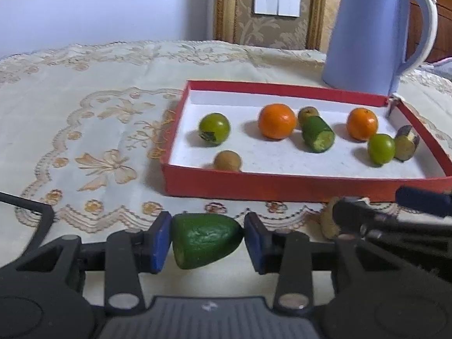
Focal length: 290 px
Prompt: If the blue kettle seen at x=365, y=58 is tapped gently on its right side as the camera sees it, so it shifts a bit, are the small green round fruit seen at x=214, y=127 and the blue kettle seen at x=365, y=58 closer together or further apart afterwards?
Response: closer together

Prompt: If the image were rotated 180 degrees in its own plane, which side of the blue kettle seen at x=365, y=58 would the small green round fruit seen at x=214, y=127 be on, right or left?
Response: right

